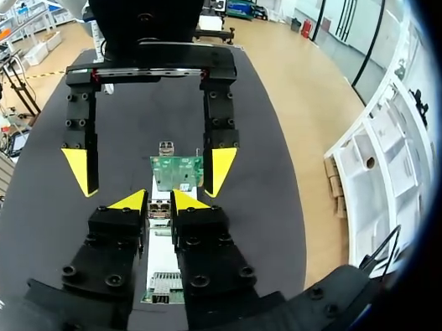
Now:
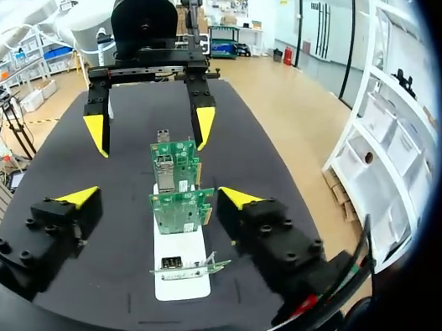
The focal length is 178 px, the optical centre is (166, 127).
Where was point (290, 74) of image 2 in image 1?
[306, 47]
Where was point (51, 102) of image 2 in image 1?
[56, 54]
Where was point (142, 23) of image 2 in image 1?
[140, 11]
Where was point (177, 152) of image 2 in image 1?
[181, 164]
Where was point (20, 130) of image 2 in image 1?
[22, 88]
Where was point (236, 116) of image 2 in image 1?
[250, 98]
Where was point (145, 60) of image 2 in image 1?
[146, 62]
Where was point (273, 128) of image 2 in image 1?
[282, 100]
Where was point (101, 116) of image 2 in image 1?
[83, 152]
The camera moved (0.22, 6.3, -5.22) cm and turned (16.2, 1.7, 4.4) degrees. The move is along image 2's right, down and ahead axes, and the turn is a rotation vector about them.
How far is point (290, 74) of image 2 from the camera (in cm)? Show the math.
Match in image 1: (306, 47)
Lens distortion: too large to triangulate
Depth ≈ 276.0 cm
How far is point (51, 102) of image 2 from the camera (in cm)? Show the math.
Match in image 1: (56, 54)
Lens distortion: too large to triangulate
Depth ≈ 267.6 cm
